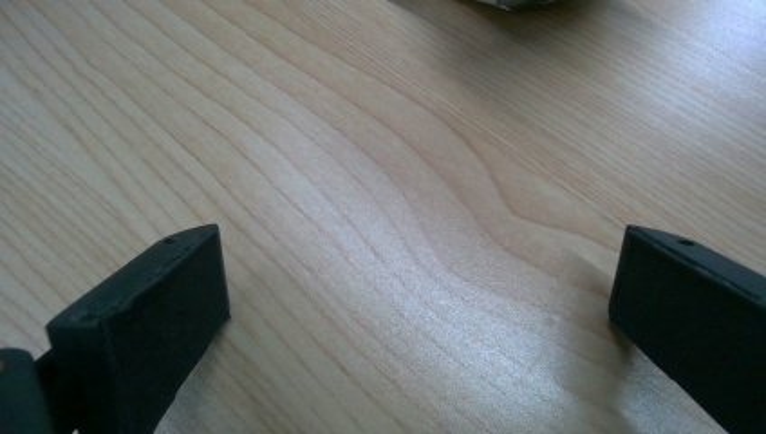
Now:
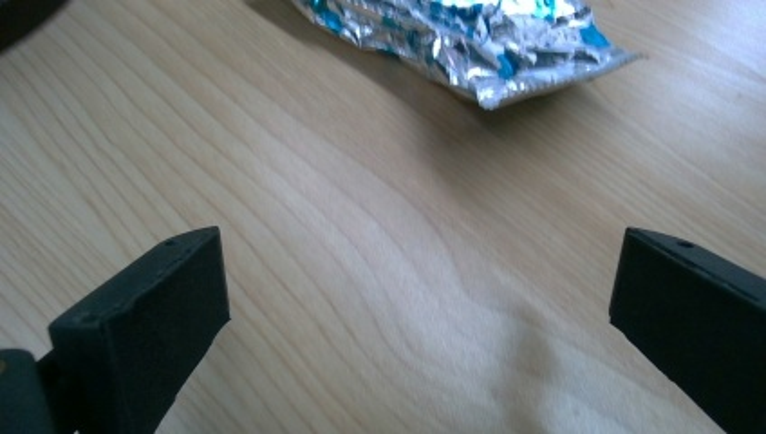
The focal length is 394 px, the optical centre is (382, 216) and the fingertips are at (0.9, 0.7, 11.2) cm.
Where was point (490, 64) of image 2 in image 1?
out of view
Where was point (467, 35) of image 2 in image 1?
out of view
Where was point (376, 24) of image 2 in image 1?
out of view
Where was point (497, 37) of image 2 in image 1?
out of view
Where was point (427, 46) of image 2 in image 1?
out of view
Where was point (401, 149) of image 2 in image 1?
[422, 63]
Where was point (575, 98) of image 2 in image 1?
[609, 9]
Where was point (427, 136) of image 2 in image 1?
[449, 50]
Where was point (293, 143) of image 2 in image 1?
[300, 61]
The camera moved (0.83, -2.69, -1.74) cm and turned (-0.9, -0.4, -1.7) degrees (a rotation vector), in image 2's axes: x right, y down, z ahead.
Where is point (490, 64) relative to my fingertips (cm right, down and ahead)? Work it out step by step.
Same point in image 1: out of view, so can't triangulate
Depth ≈ 13.4 cm
Right of the camera = (x - centre x) · depth / focal length = (490 - 382) · 13.4 / 394 = 3.7 cm
Down from the camera = (y - centre y) · depth / focal length = (64 - 216) · 13.4 / 394 = -5.2 cm
From the fingertips = (right, down, depth) - fingertips = (3.7, -5.2, 13.4) - (0.9, 0.7, 11.2) = (2.8, -5.9, 2.2) cm
Would the fingertips close on that exact spot? no
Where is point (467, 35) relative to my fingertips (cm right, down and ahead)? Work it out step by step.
Same point in image 1: out of view, so can't triangulate
Depth ≈ 13.9 cm
Right of the camera = (x - centre x) · depth / focal length = (467 - 382) · 13.9 / 394 = 3.0 cm
Down from the camera = (y - centre y) · depth / focal length = (35 - 216) · 13.9 / 394 = -6.4 cm
From the fingertips = (right, down, depth) - fingertips = (3.0, -6.4, 13.9) - (0.9, 0.7, 11.2) = (2.1, -7.1, 2.7) cm
Would the fingertips close on that exact spot? no
